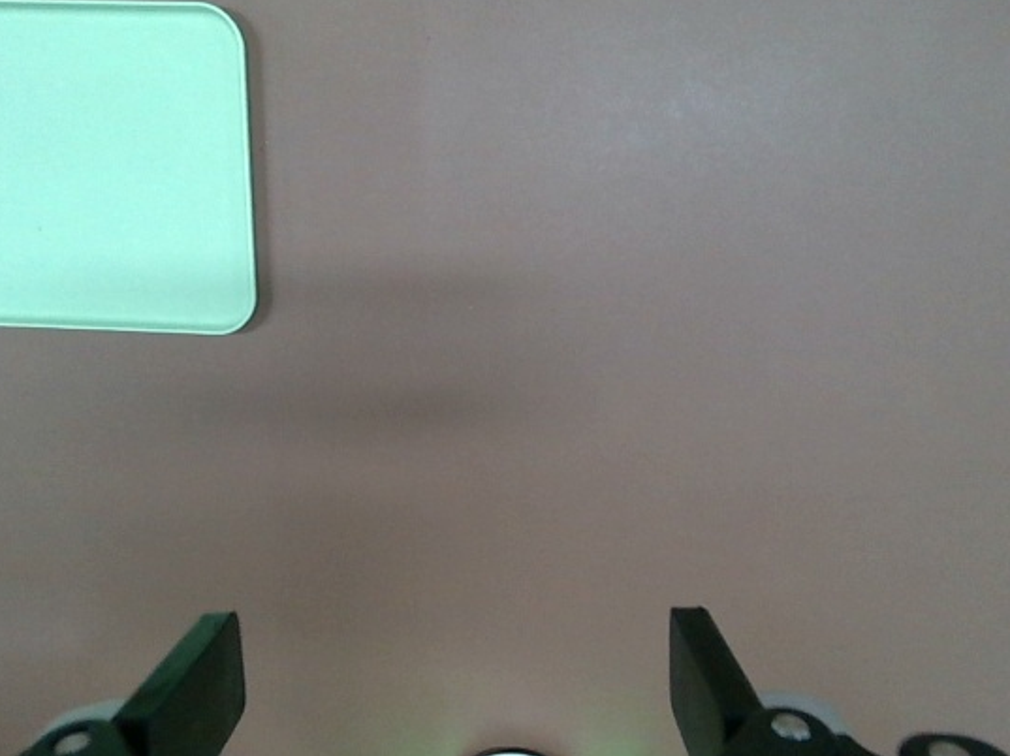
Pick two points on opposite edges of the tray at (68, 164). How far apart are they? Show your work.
Physical size ~ 26.8 cm
Opposite edges: (78, 0), (78, 328)
Size in the image = 328 - 0 = 328 px
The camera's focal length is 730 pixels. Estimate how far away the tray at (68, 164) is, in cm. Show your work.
Distance = focal length * physical size / size in the image = 730 * 26.8 / 328 = 59.6 cm
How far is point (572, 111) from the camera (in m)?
0.58
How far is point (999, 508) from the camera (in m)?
0.63
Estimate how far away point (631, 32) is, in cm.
56.0
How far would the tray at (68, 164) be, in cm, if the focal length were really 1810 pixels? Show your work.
Distance = focal length * physical size / size in the image = 1810 * 26.8 / 328 = 147.9 cm
